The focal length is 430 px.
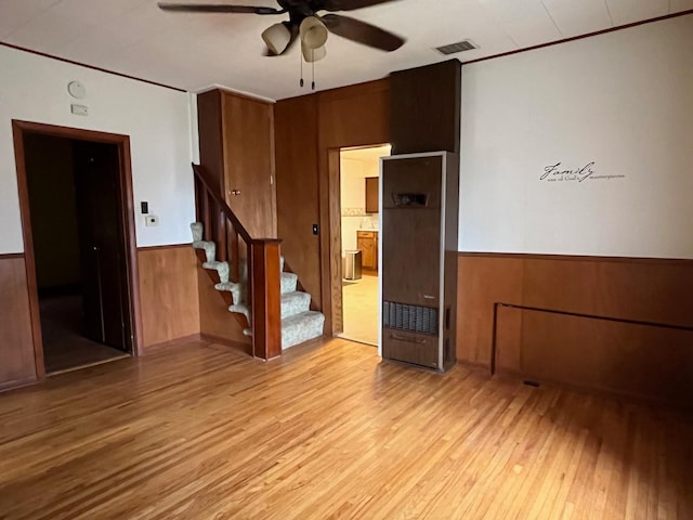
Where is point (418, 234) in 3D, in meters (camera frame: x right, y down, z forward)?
(0.60, -0.21, 3.61)

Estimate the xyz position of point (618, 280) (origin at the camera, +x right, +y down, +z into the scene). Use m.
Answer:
(1.96, 0.14, 3.10)

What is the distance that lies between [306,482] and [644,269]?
2.64m

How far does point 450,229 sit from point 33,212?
6920mm

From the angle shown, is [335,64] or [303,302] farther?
[303,302]

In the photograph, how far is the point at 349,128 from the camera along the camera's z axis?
4.30m

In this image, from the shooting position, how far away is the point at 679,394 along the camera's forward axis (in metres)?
2.93

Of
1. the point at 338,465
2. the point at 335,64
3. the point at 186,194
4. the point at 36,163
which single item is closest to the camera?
the point at 338,465

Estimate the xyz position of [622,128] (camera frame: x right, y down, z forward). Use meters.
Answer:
(1.93, -0.92, 3.01)

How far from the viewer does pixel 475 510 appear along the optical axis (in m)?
2.00

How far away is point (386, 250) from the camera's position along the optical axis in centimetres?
382

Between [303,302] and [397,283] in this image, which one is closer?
[397,283]

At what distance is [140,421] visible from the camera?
2.86m

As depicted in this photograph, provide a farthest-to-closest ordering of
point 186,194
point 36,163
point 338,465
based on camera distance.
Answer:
point 36,163 → point 186,194 → point 338,465

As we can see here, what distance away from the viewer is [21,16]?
2.75m

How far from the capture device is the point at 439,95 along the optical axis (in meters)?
3.62

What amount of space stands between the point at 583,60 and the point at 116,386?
435 centimetres

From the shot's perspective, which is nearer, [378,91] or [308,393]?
[308,393]

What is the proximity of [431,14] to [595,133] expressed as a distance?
1460mm

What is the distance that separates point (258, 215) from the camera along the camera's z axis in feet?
15.9

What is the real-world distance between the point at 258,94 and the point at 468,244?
270 cm

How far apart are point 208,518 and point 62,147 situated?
738cm

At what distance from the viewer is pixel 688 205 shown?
2.83 meters
